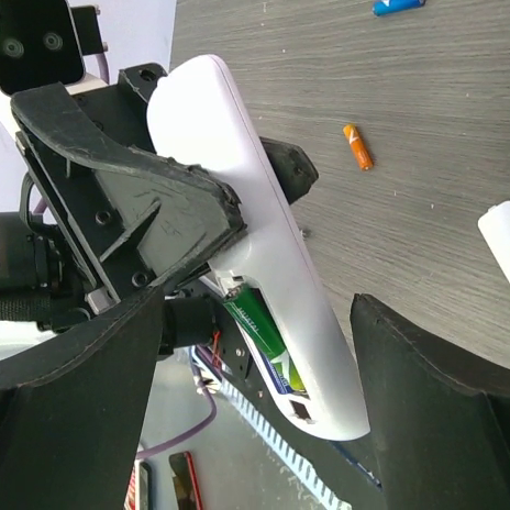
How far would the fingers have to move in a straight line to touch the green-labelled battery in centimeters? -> 0.8
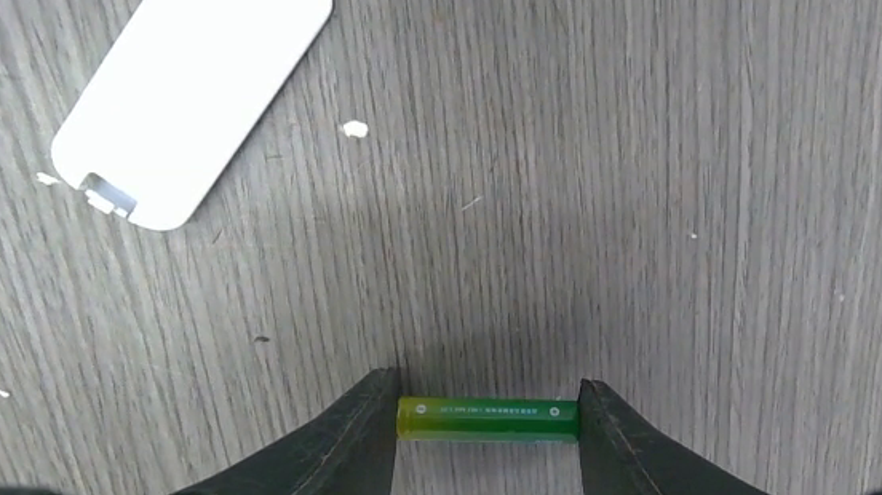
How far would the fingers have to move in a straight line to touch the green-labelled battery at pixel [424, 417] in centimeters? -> 1.7
